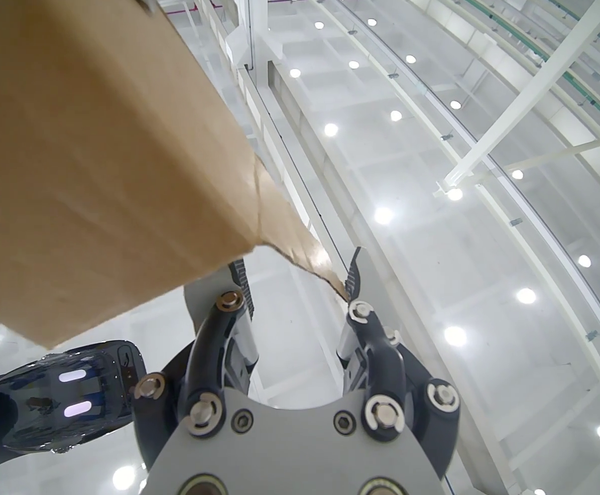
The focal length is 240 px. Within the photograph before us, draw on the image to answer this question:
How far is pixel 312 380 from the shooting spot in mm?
3774

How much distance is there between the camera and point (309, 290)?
429.7cm

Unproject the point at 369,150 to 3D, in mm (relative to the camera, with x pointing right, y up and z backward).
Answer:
(1305, 1804, -4568)

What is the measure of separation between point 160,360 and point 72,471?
1.768m

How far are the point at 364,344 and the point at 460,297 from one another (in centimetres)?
434.1

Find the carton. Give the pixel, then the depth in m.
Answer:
(104, 158), 0.055 m

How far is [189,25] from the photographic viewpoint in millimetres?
6188

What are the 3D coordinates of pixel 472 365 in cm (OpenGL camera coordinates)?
(244.1, -166.4, -331.1)

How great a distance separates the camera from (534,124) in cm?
390.1

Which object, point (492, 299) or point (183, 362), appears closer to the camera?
point (183, 362)

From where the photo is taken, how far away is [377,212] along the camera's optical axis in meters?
4.182

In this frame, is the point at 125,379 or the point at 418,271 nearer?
the point at 125,379

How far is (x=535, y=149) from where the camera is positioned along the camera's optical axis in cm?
391.7

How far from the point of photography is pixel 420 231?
13.166 feet

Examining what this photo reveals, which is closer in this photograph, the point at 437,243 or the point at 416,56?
the point at 437,243

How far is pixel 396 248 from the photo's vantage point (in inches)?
156.43

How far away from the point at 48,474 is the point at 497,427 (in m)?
6.143

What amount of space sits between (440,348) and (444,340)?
0.134 meters
